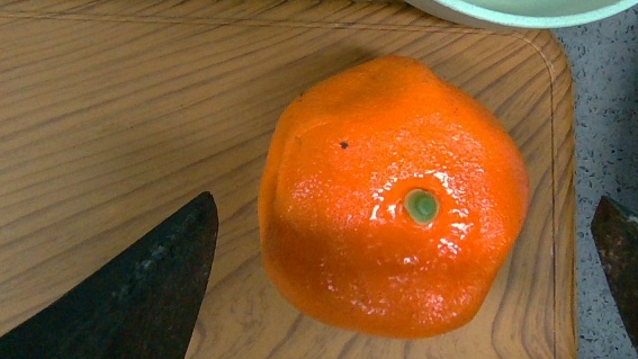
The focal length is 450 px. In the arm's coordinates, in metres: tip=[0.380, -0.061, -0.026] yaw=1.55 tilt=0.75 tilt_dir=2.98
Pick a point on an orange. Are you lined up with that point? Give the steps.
Orange: at (394, 196)
Where the gripper would land, going straight down: (404, 210)
Offset right in the image ≈ -0.003 m
Offset up in the image ≈ 0.003 m
Image right, in the arm's axes = (cos(yaw), sin(yaw)) = (cos(1.55), sin(1.55)) = (0.021, 1.000)
Image up, in the arm's axes = (-sin(yaw), cos(yaw)) = (-1.000, 0.021)
Move = offset right * image right + offset up * image up = -0.003 * (0.021, 1.000) + 0.003 * (-1.000, 0.021) = (-0.003, -0.003) m
Target = tip + move = (0.380, -0.061) + (-0.003, -0.003) = (0.377, -0.064) m
Distance to move = sqrt((-0.003)^2 + (-0.003)^2) = 0.004 m
Lined up (within 0.02 m)? 0.004 < 0.02, so yes
